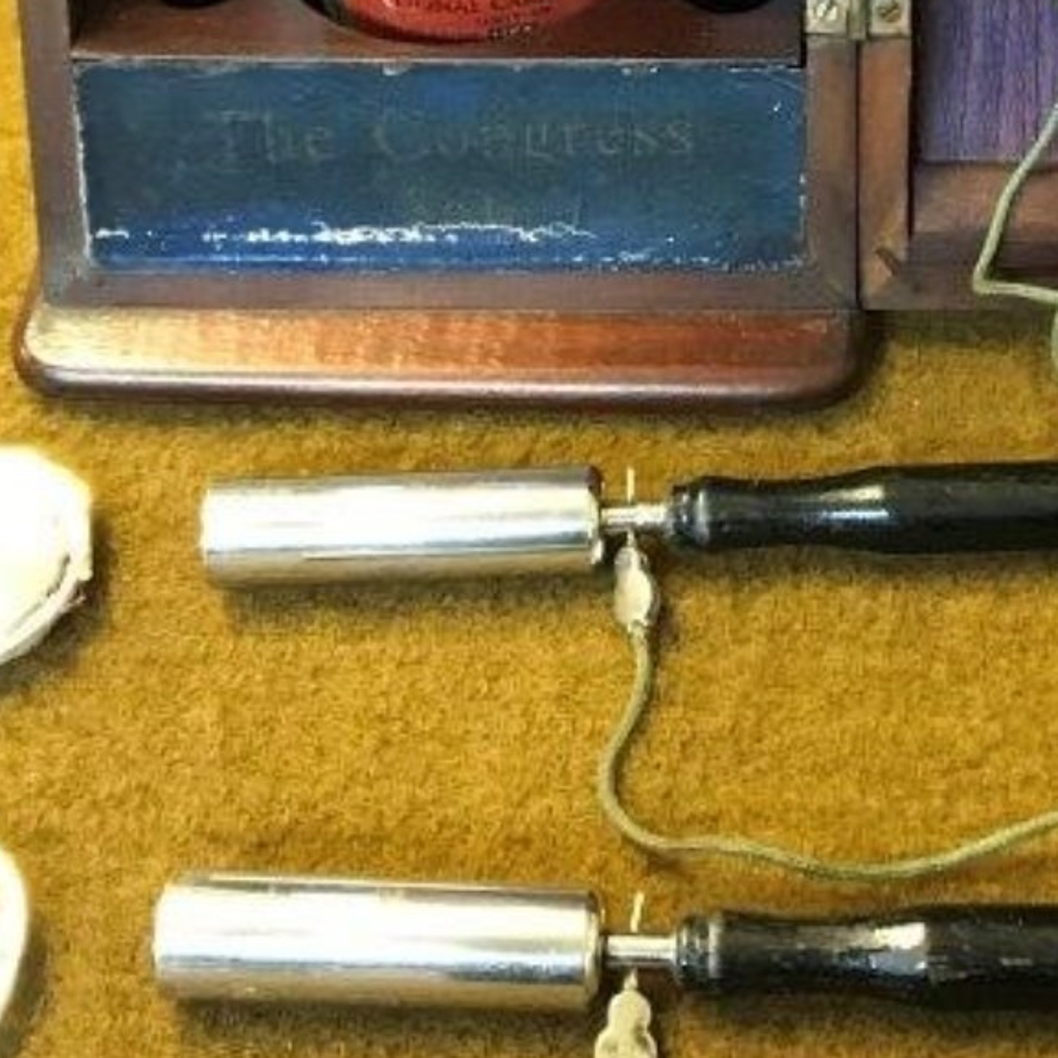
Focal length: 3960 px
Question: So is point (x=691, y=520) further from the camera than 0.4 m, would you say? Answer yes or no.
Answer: Yes

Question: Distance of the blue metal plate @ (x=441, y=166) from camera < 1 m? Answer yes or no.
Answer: Yes

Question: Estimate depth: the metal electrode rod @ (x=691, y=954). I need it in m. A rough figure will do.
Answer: 0.57 m

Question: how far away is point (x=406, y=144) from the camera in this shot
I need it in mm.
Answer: 659 mm

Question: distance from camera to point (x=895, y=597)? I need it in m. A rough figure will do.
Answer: 0.63 m

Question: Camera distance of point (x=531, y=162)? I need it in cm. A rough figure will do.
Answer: 66 cm

